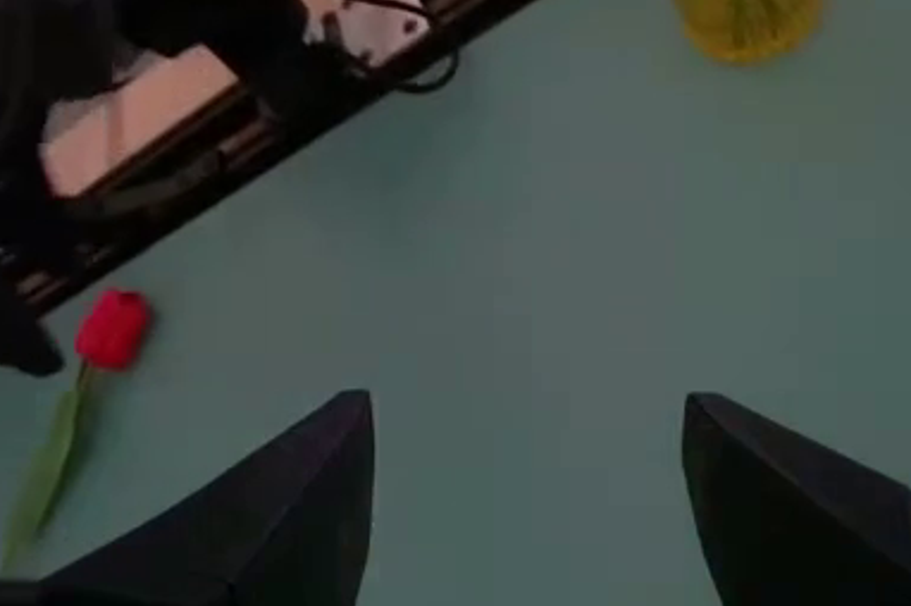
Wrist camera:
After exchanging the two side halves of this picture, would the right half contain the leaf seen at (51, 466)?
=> yes
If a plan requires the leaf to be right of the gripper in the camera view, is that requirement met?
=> no
